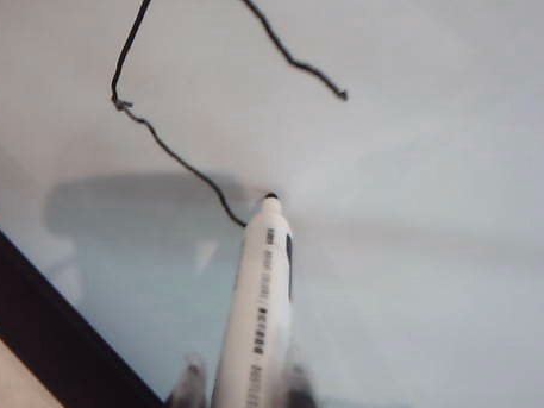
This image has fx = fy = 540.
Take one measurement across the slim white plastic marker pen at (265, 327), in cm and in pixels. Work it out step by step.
Actual size ≈ 1.2 cm
Opposite edges: (228, 322), (288, 331)
Apparent size = √((288 − 228)² + (331 − 322)²) = 61 px
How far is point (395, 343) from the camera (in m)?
0.183
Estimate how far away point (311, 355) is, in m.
0.209
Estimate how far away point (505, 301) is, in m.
0.155
